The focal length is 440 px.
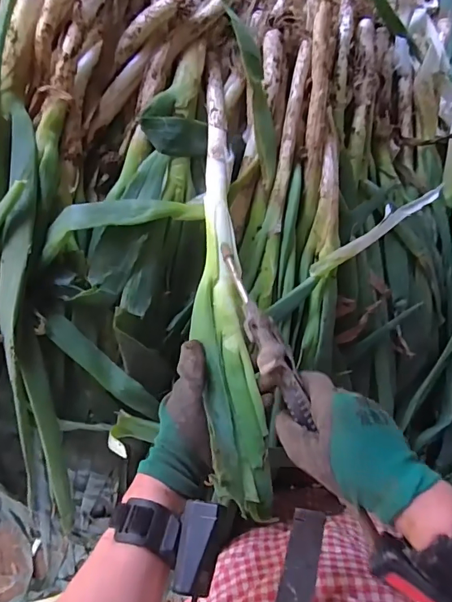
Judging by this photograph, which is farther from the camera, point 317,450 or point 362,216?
point 362,216

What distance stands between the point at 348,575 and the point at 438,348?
0.499m

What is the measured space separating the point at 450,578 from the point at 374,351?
0.438 metres

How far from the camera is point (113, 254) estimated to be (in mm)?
547

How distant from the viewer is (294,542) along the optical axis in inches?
16.96

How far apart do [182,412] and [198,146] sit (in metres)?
0.354

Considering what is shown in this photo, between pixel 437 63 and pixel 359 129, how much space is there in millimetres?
247

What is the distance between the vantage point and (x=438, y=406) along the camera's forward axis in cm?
93.3

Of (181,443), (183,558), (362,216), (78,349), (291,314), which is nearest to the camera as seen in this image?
(183,558)

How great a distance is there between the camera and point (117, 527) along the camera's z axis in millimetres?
375

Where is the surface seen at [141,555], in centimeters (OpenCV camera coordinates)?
(-6.9, 20.7, 36.0)

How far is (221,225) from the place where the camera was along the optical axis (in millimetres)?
526

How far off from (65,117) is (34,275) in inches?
7.88

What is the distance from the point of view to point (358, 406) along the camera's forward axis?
37.7 centimetres

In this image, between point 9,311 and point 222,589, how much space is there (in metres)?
0.429

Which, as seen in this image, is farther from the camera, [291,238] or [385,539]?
[291,238]

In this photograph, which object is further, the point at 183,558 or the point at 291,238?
the point at 291,238

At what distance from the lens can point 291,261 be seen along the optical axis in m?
0.622

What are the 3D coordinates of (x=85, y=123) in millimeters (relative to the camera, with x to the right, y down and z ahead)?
(-180, -227, 568)

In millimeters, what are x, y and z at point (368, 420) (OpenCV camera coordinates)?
(120, 100, 372)

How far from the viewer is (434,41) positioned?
31.65 inches

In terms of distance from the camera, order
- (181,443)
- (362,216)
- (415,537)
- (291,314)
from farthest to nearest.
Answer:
(362,216) > (291,314) > (181,443) > (415,537)

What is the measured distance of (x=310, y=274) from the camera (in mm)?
612
